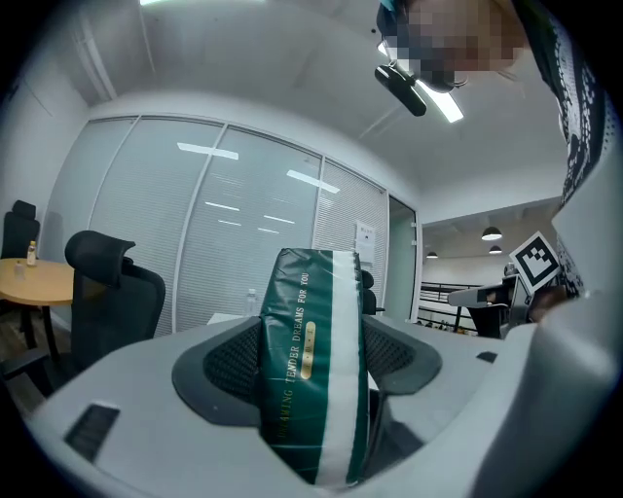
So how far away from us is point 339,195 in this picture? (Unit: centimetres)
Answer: 157.1cm from the camera.
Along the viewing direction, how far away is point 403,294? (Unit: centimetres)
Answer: Approximately 216.5cm.
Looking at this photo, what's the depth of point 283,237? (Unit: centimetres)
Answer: The depth is 126.8cm.
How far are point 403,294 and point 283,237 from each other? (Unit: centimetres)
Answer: Just about 221.0cm.
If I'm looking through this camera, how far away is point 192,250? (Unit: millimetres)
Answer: Roughly 958mm from the viewpoint.
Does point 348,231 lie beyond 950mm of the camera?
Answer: Yes.
